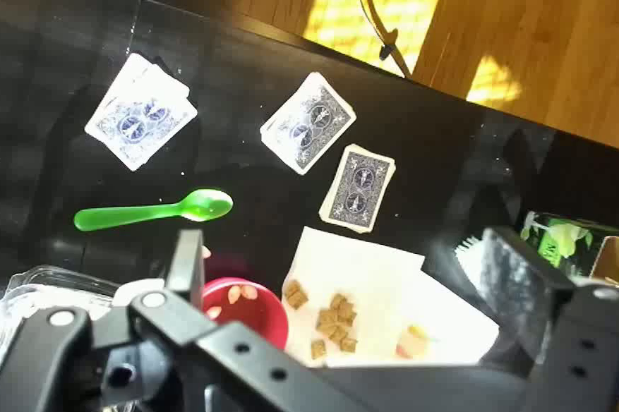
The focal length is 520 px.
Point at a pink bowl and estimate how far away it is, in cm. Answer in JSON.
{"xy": [260, 313], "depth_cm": 58.7}
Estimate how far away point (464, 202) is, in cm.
62.4
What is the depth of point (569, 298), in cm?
12.1
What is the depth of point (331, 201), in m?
0.582
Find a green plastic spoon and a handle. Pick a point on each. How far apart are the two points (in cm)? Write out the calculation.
Green plastic spoon: pixel (207, 204), depth ≈ 54.0 cm
Handle: pixel (94, 219), depth ≈ 52.0 cm
Gap in the image plane ≈ 11.3 cm
Depth gap = 54.0 - 52.0 = 2.0 cm
Total distance = sqrt(gap in the image plane^2 + depth gap^2) = sqrt(11.3^2 + 2.0^2) = 11.5 cm
